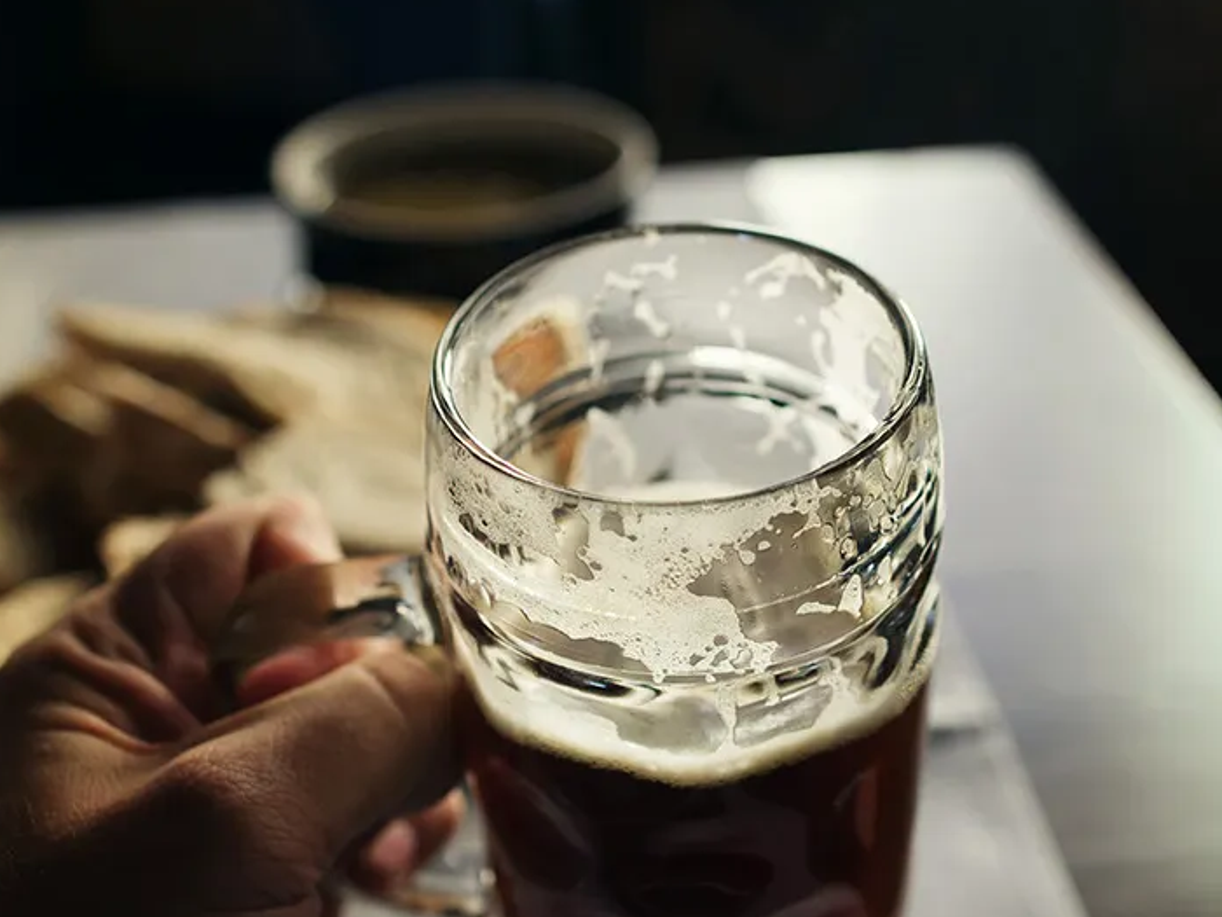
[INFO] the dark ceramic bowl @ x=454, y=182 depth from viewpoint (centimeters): 62.0
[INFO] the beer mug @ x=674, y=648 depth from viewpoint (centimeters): 36.9
